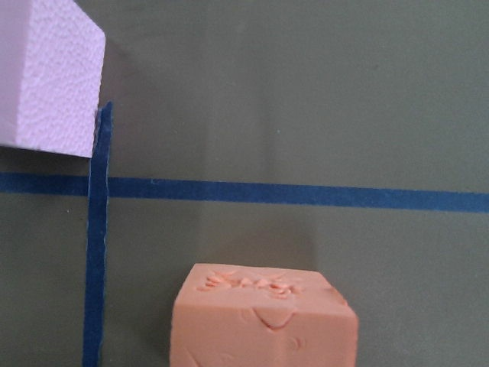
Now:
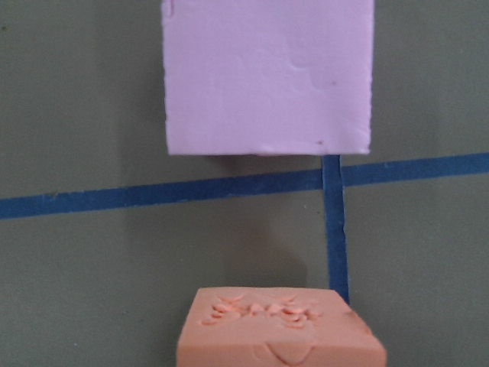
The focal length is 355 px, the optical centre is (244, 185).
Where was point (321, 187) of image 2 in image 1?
[86, 194]
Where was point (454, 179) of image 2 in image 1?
[218, 205]
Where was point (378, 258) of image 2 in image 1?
[136, 274]
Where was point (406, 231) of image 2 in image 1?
[167, 250]
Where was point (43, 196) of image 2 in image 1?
out of view
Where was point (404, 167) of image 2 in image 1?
[170, 186]
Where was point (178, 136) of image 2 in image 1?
out of view
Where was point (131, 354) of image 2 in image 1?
out of view
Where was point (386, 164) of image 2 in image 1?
[152, 180]
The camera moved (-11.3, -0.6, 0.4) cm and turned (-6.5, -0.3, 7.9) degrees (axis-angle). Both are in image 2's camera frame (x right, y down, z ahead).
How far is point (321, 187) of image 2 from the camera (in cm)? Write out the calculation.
Same point in image 1: (86, 194)
Lens distortion: small
Corrected for the turn = (86, 194) rotated by (6.5, 0.3, -7.9) degrees = (88, 175)
Disparity in x = 88 - 321 = -233 px
Pixels from centre = 88 - 244 = -156 px
Depth = (focal length × move right - pixels from centre × move ahead) / disparity = (355 × (-11.3) - (-156) × 0.4) / (-233) = (-4011.5 - (-62.4)) / (-233) = -3949.1 / (-233) = 16.9 cm
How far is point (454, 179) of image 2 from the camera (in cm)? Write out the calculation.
Same point in image 1: (218, 205)
Lens distortion: small
Corrected for the turn = (218, 205) rotated by (6.5, 0.3, -7.9) degrees = (220, 168)
Disparity in x = 220 - 454 = -234 px
Pixels from centre = 220 - 244 = -24 px
Depth = (focal length × move right - pixels from centre × move ahead) / disparity = (355 × (-11.3) - (-24) × 0.4) / (-234) = (-4011.5 - (-9.6)) / (-234) = -4001.9 / (-234) = 17.1 cm
